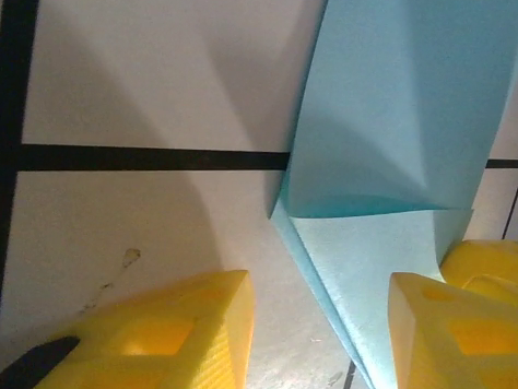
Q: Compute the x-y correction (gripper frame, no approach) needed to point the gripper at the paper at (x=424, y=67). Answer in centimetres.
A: Right 3.0 cm; up 3.5 cm.
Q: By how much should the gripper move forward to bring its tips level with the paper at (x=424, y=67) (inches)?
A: ~1.9 in.
